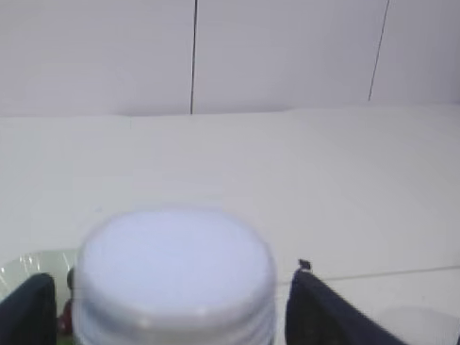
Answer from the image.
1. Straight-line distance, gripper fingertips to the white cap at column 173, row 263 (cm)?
The straight-line distance between the gripper tips and the white cap at column 173, row 263 is 4.0 cm.
